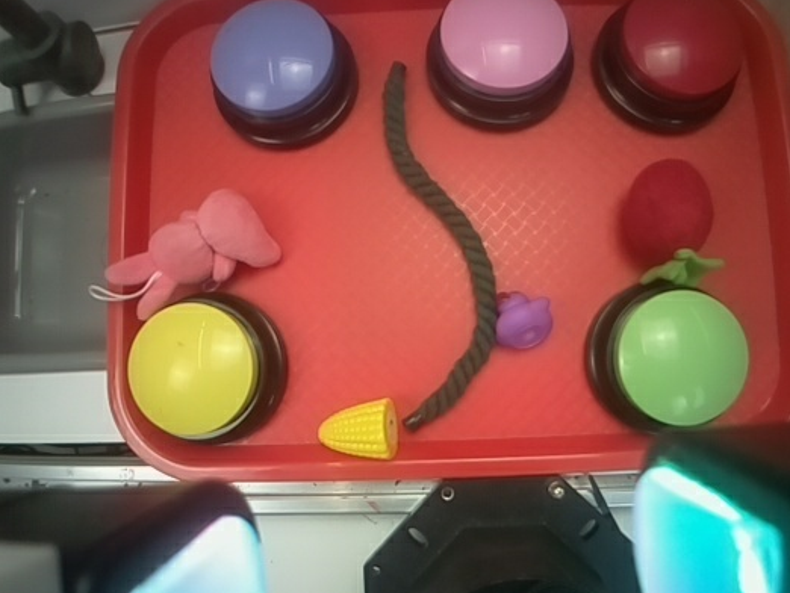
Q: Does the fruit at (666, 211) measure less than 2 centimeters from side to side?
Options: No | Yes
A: No
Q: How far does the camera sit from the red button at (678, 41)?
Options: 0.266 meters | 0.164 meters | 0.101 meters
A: 0.266 meters
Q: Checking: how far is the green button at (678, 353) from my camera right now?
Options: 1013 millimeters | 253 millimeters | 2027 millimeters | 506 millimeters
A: 253 millimeters
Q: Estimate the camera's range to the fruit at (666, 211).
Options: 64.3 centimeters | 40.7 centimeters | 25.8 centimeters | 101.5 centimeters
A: 25.8 centimeters
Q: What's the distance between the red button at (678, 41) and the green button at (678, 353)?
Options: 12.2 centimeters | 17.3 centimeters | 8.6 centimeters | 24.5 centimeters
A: 17.3 centimeters
